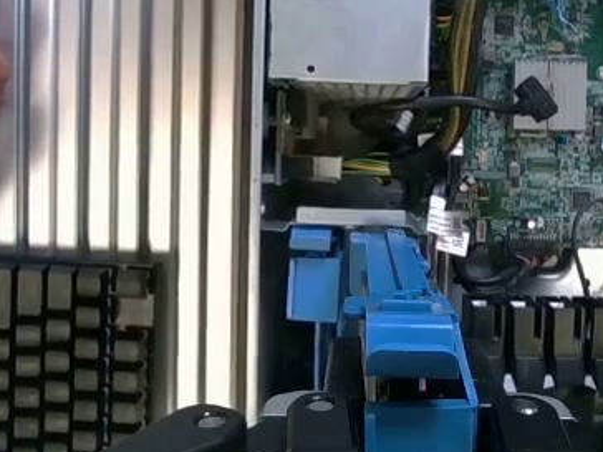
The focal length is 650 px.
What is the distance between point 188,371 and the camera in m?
0.44

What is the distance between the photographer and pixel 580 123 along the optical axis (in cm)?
37.5

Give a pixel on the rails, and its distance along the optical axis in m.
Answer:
[410,353], 0.119 m

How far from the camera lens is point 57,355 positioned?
1.364 ft

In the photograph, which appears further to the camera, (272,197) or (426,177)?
(426,177)

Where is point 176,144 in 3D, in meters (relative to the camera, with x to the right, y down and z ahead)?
(-0.081, -0.053, 0.431)

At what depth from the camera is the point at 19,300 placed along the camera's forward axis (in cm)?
41.6

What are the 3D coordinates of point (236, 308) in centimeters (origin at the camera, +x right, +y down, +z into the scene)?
(-4.2, 5.3, 43.3)

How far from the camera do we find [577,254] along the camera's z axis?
377 millimetres

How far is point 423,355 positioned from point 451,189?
24.0 cm

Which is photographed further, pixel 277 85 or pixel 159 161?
pixel 159 161

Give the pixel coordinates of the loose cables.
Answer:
(491, 269)

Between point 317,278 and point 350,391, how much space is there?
14.7cm

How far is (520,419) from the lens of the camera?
0.344 ft

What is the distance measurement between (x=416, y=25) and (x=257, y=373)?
14.9cm

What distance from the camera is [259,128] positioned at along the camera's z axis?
25.1 centimetres

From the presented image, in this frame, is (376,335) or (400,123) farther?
(400,123)

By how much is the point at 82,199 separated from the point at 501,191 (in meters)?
0.27

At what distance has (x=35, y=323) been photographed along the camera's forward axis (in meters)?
0.42
